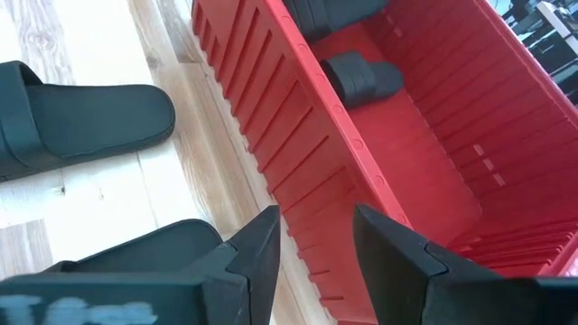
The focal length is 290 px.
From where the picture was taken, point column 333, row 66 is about 49.6 cm away.
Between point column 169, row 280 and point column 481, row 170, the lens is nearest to point column 169, row 280.
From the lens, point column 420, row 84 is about 61.0 cm away.
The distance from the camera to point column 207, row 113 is 41.8 cm.
